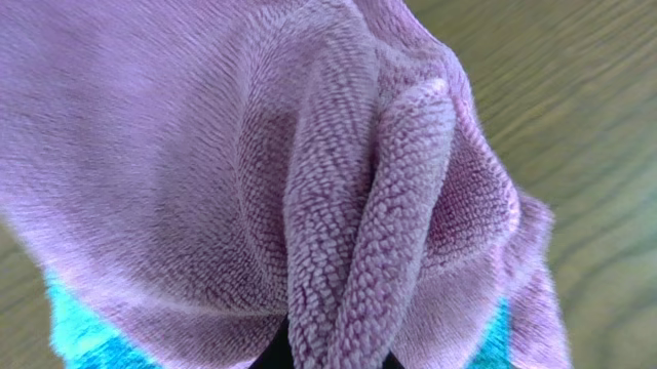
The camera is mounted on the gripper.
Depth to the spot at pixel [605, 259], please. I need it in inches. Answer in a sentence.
The range from the camera to the spot at pixel [605, 259] is 6.1 in.
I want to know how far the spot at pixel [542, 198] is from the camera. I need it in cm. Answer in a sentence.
Relative to the camera, the spot at pixel [542, 198] sits at a depth of 16.2 cm.
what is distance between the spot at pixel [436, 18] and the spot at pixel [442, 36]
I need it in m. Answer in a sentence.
The spot at pixel [442, 36] lies at a distance from the spot at pixel [436, 18] of about 0.011 m.
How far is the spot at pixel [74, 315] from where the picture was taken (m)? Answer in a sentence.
The depth of the spot at pixel [74, 315] is 0.129 m.
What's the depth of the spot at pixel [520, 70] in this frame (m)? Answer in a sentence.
The depth of the spot at pixel [520, 70] is 0.171 m.
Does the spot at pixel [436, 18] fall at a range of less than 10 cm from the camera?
no
